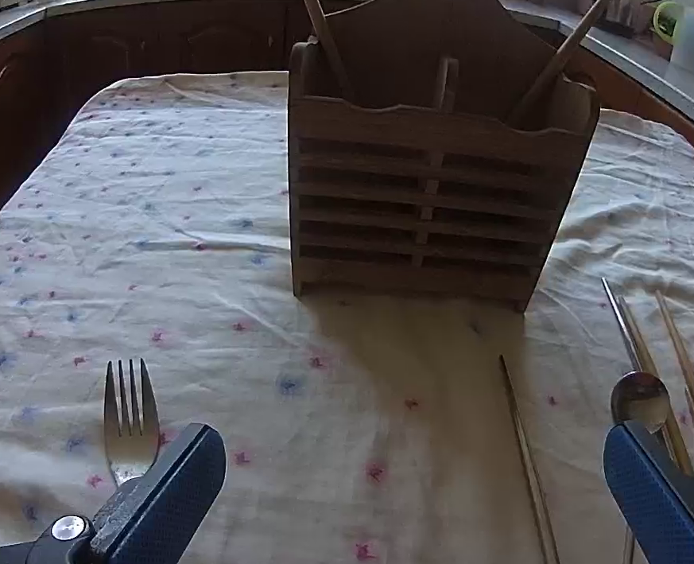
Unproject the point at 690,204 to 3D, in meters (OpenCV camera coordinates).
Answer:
(0.362, -0.085, 0.425)

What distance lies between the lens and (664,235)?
36.8 centimetres

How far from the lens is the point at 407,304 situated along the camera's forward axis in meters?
0.284

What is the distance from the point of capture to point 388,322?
0.272m

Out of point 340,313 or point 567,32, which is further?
point 567,32

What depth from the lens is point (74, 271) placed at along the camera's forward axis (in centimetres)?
28.8

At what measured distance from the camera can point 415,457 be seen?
207 millimetres

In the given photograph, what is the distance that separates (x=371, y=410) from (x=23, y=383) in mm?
187

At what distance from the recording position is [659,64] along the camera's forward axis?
32.93 inches

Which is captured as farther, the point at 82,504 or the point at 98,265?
the point at 98,265

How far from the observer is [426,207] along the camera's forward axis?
24.6 centimetres

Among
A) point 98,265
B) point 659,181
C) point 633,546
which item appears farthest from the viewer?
point 659,181

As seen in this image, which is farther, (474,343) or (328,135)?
(474,343)

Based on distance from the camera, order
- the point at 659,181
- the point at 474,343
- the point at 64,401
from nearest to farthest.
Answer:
the point at 64,401 < the point at 474,343 < the point at 659,181

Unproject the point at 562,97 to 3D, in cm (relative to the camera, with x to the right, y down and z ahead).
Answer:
(11.3, -10.0, 23.3)

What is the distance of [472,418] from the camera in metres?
0.224

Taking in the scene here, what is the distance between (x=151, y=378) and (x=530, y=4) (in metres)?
1.551

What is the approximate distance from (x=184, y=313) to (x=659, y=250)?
362 mm

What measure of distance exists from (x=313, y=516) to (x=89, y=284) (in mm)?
200

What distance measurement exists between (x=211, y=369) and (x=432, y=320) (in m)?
0.124

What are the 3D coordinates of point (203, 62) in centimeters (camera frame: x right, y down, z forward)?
(-39.9, -58.2, 118.8)

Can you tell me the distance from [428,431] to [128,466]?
139 mm

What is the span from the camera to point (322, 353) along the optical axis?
252mm
